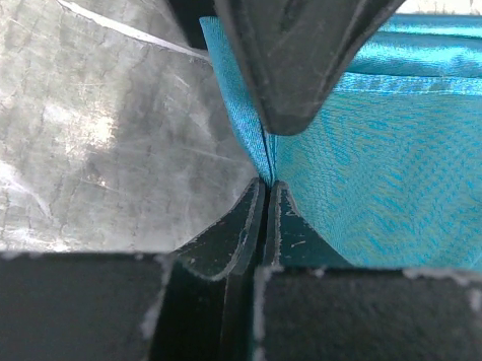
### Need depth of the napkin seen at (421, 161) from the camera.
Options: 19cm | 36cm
19cm

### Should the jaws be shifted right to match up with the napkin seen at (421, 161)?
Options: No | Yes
Yes

